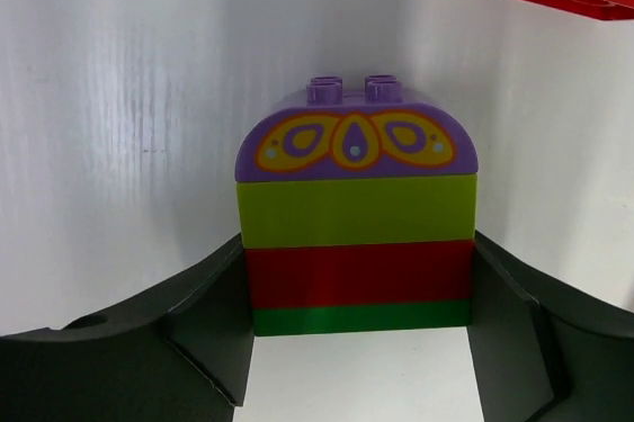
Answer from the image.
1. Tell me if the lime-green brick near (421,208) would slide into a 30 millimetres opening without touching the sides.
yes
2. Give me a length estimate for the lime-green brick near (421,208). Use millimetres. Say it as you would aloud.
sixty-one millimetres
